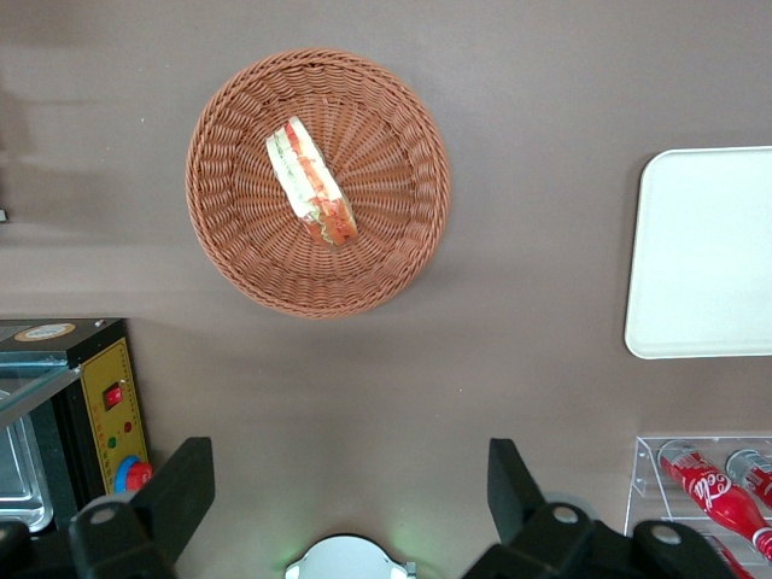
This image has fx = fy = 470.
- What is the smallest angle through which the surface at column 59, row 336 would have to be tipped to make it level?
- 90°
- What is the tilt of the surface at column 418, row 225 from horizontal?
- 56°
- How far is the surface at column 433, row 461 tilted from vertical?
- 90°
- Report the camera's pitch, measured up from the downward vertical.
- 15°
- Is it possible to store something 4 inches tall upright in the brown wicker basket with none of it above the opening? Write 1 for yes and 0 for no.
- 0
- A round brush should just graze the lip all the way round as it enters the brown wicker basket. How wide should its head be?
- 11 inches
